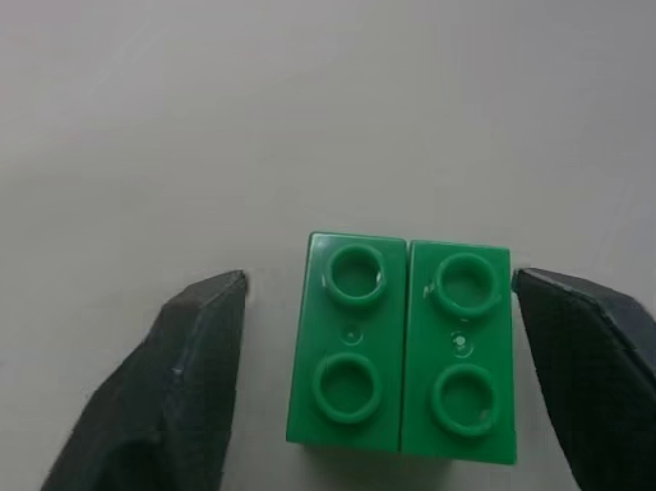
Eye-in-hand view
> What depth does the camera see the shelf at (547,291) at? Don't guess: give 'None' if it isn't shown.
None
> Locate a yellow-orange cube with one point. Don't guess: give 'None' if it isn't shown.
None
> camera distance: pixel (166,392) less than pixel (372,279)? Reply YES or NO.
YES.
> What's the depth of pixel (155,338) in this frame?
70 millimeters.
